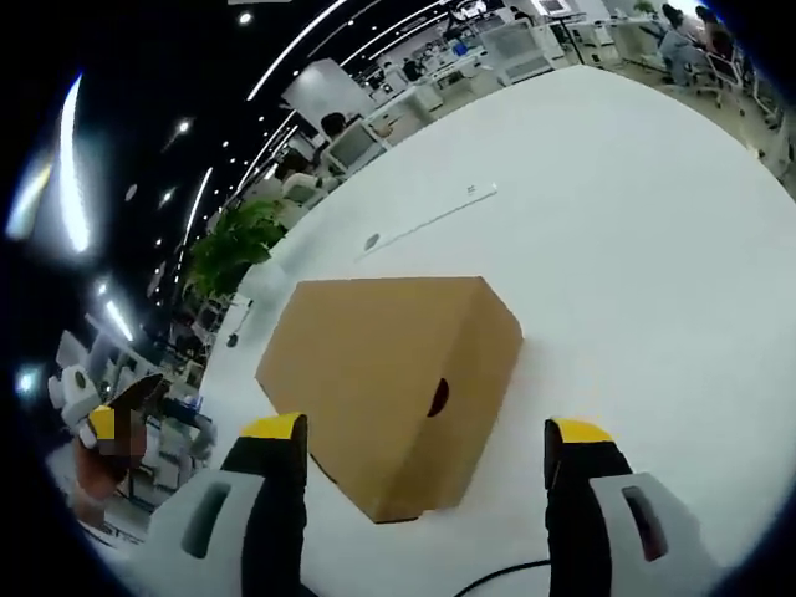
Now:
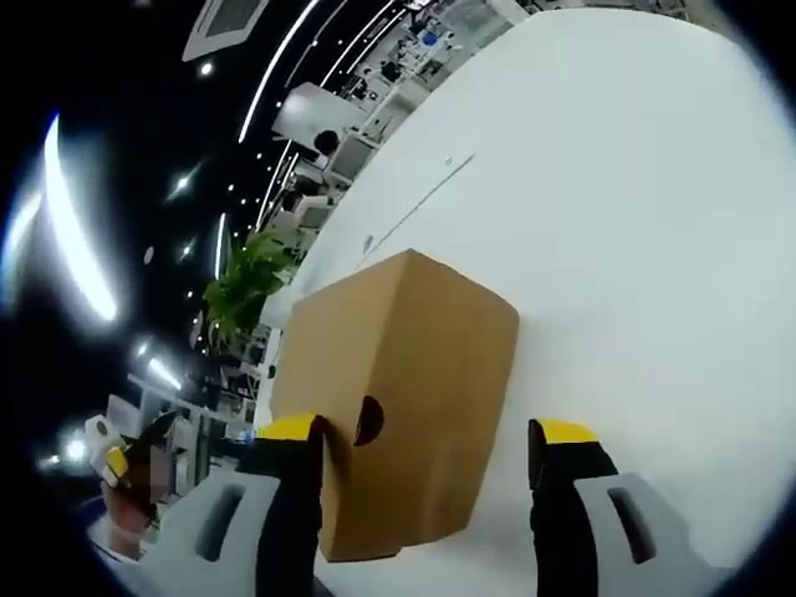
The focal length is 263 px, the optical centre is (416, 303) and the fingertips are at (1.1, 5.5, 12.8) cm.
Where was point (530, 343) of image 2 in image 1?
[530, 354]
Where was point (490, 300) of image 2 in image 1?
[510, 321]
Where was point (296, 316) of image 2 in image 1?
[301, 298]
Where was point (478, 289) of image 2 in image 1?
[506, 312]
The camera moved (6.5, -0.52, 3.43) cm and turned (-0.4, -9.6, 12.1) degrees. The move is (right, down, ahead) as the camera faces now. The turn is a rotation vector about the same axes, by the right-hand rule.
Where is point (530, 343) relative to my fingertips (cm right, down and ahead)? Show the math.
Same point in image 1: (530, 354)
Lens distortion: too large to triangulate
Depth ≈ 14.9 cm
Right of the camera ≈ 7.0 cm
Down from the camera ≈ 2.5 cm
Offset = (right, down, depth) − fingertips = (7.0, 2.5, 14.9) − (1.1, 5.5, 12.8) = (5.9, -3.0, 2.1) cm
If I closed now, would that point be between the fingertips? no
